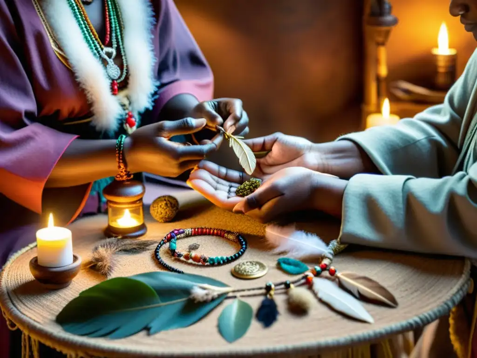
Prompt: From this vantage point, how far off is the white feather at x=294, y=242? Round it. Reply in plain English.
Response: The camera depth at the white feather at x=294, y=242 is 1.4 m.

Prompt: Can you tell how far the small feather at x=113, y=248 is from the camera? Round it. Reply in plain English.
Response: The camera sees the small feather at x=113, y=248 at a depth of 1.4 m.

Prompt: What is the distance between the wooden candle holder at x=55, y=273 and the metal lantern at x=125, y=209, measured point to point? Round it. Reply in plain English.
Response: The vector from the wooden candle holder at x=55, y=273 to the metal lantern at x=125, y=209 has a length of 0.2 m.

